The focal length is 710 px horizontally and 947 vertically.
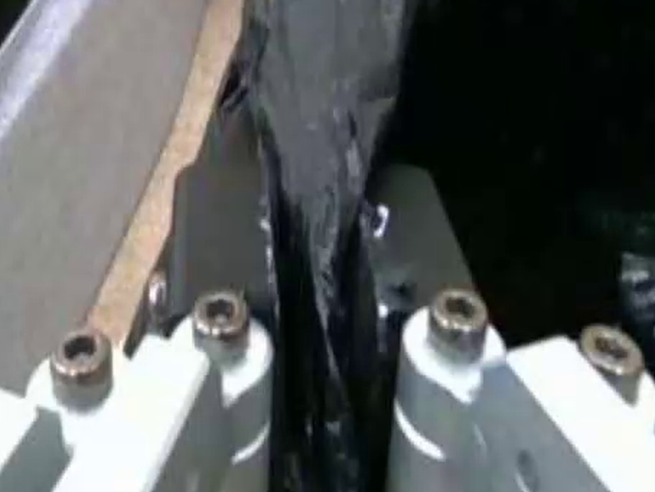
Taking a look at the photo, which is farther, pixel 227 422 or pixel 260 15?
pixel 260 15

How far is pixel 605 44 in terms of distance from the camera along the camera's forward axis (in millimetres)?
210

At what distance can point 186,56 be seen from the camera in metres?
0.73

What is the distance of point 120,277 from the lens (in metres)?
0.61

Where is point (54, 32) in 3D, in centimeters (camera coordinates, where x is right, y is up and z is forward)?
(-21.2, 12.4, 51.6)

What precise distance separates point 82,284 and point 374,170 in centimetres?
52.0

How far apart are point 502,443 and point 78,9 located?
52.3 cm

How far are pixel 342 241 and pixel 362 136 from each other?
0.01m

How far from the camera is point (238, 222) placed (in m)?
0.10

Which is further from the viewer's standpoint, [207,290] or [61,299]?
[61,299]

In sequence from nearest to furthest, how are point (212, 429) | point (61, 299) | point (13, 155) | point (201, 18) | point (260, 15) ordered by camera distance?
1. point (212, 429)
2. point (260, 15)
3. point (13, 155)
4. point (61, 299)
5. point (201, 18)

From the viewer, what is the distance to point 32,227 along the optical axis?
50.7 cm

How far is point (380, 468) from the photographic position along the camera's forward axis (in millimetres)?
102

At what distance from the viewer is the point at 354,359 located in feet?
0.34

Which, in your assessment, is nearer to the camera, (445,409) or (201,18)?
(445,409)

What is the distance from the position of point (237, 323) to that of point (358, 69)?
39 mm

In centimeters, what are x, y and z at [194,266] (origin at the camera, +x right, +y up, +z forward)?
(-1.8, -0.2, 9.6)

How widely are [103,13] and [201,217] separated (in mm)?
510

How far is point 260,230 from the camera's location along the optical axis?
10.1cm

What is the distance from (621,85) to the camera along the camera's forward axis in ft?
0.71

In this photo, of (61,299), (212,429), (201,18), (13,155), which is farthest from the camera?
(201,18)

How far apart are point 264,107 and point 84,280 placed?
1.674ft

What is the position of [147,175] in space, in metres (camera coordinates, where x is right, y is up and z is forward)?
(-0.175, 0.051, 0.668)
